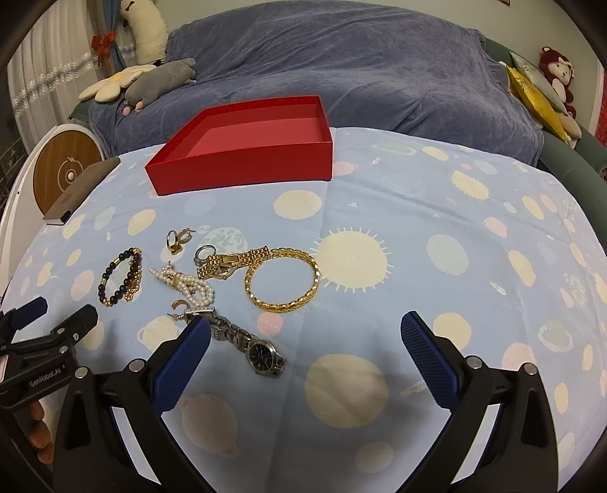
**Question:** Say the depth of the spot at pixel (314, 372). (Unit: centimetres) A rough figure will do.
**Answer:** 13 cm

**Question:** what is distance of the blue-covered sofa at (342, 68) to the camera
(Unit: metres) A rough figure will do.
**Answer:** 0.83 m

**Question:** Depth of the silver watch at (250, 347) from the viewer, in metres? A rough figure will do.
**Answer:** 0.14 m

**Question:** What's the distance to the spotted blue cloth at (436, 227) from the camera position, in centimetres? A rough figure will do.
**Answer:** 21 cm

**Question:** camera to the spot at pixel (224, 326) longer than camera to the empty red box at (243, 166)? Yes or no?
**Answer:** no

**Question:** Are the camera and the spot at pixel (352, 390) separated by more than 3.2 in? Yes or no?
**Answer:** yes

